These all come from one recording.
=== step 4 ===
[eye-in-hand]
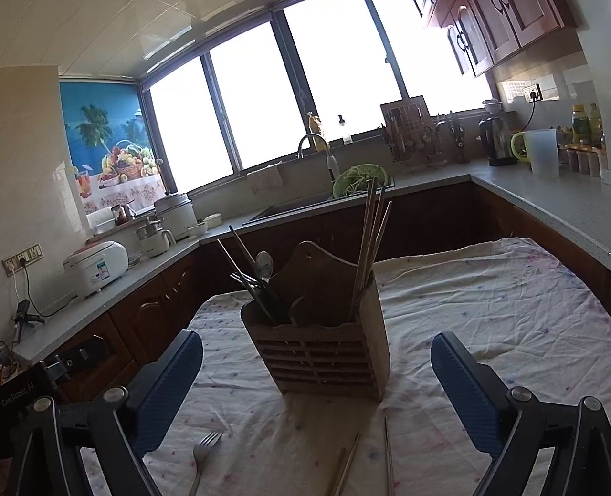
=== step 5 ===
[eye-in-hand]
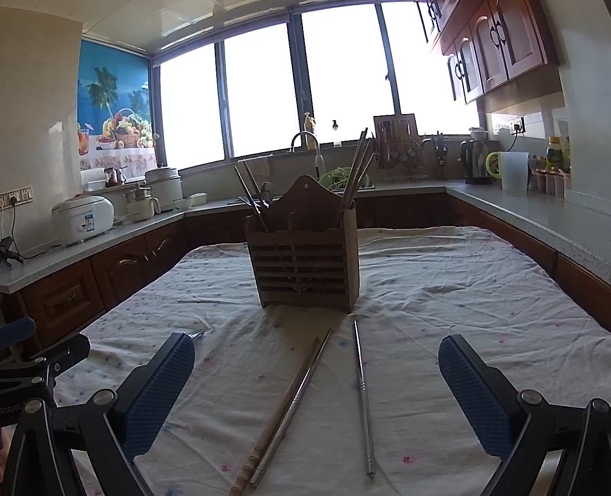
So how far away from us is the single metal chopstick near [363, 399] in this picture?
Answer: Roughly 23.0 cm
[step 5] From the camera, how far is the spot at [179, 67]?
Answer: Roughly 209.7 cm
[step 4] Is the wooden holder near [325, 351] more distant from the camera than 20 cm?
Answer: Yep
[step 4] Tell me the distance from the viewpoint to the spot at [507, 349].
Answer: Roughly 29.0 cm
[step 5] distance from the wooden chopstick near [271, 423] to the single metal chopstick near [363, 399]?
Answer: Roughly 8.2 cm
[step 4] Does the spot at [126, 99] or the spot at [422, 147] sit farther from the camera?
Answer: The spot at [126, 99]
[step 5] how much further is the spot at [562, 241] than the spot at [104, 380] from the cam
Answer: Roughly 10.6 cm
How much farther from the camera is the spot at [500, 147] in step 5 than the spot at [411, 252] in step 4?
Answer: 27.7 cm
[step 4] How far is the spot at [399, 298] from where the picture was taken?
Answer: Roughly 49.6 cm
